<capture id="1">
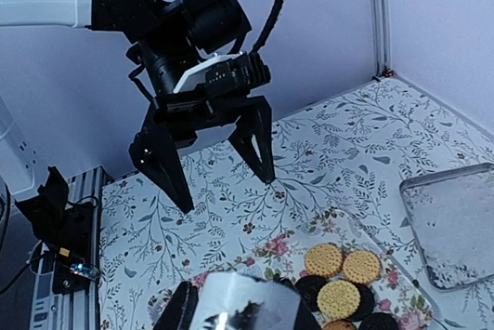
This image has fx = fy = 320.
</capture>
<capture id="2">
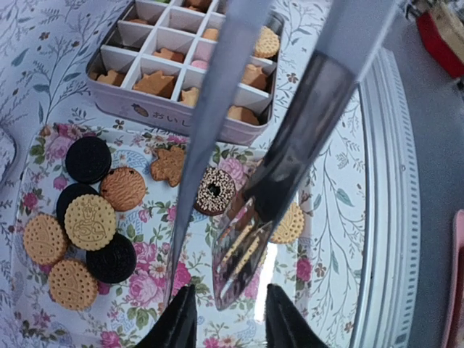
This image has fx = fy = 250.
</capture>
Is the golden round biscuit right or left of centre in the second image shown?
left

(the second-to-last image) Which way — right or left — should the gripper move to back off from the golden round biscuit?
left

